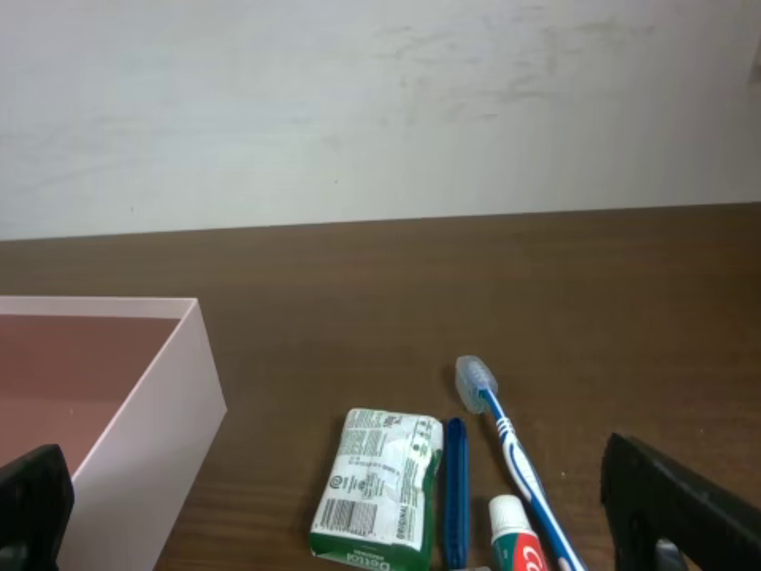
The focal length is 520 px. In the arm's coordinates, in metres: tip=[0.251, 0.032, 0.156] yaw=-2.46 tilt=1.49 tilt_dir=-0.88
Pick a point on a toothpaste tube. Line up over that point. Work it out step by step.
Toothpaste tube: pixel (516, 540)
Where the gripper would land: below the image
Offset right in the image ≈ 0.075 m
Offset up in the image ≈ 0.078 m
Image right, in the arm's axes = (cos(yaw), sin(yaw)) = (cos(-2.46), sin(-2.46)) = (-0.777, -0.630)
Image up, in the arm's axes = (-sin(yaw), cos(yaw)) = (0.630, -0.777)
Move = offset right × image right + offset up × image up = 0.075 × (-0.777, -0.630) + 0.078 × (0.630, -0.777) = (-0.009, -0.108) m
Goal = tip + move = (0.251, 0.032) + (-0.009, -0.108) = (0.242, -0.076) m
Distance to move = √((-0.009)² + (-0.108)²) = 0.108 m
Lined up before the move (within 0.02 m)? 0.108 ≥ 0.02, so no
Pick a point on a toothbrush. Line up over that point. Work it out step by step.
Toothbrush: pixel (476, 381)
Where the gripper would land: below the image
Offset right in the image ≈ 0.086 m
Offset up in the image ≈ 0.188 m
Image right, in the arm's axes = (cos(yaw), sin(yaw)) = (cos(-2.46), sin(-2.46)) = (-0.777, -0.630)
Image up, in the arm's axes = (-sin(yaw), cos(yaw)) = (0.630, -0.777)
Move = offset right × image right + offset up × image up = 0.086 × (-0.777, -0.630) + 0.188 × (0.630, -0.777) = (0.052, -0.200) m
Goal = tip + move = (0.251, 0.032) + (0.052, -0.200) = (0.303, -0.168) m
Distance to move = √(0.052² + (-0.200)²) = 0.207 m
Lined up before the move (within 0.02 m)? 0.207 ≥ 0.02, so no
